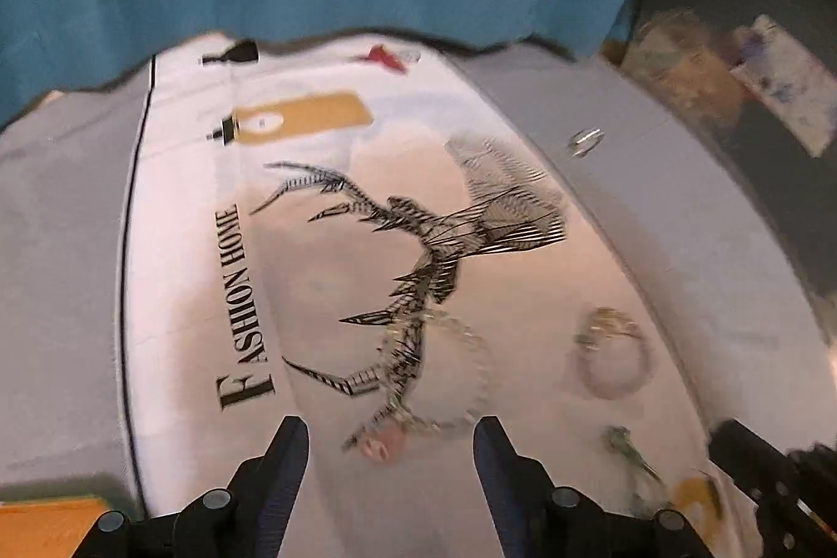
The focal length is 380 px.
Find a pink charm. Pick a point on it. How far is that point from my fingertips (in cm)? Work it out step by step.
Where the fingertips would meet: pixel (390, 424), depth ≈ 13.1 cm
Pink charm: pixel (385, 442), depth ≈ 16.5 cm
Ahead = object depth − fingertip depth = 16.5 − 13.1 = 3.4 cm
Right of the fingertips ≈ -0.2 cm
Down from the fingertips ≈ 1.8 cm
Distance = √(ahead² + right² + down²) = √(3.4² + (-0.2)² + 1.8²) = 3.9 cm
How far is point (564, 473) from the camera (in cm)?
16.5
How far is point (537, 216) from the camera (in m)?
0.24
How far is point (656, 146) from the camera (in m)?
0.33
